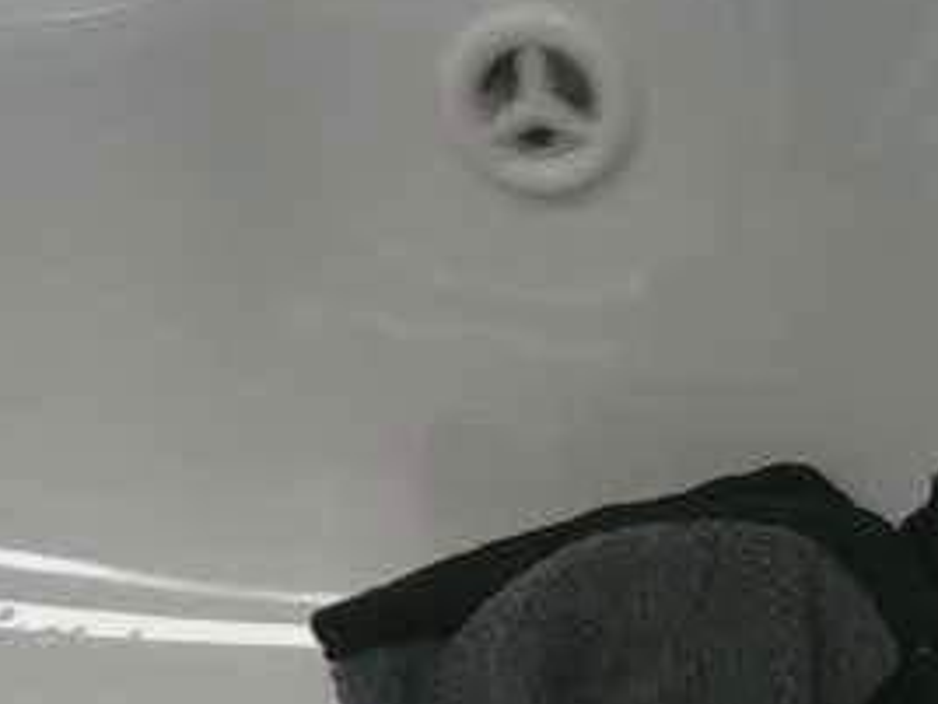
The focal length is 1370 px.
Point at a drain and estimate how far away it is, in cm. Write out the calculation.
Pixel: (537, 82)
Edges: (493, 14), (579, 187)
Size in pixels = sqrt((579 - 493)^2 + (187 - 14)^2) = 193 px
True size ≈ 2.8 cm
Depth = focal length * true size / size in pixels = 1370 * 2.8 / 193 = 19.9 cm
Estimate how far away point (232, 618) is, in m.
0.257
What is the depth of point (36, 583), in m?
0.262
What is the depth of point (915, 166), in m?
0.196
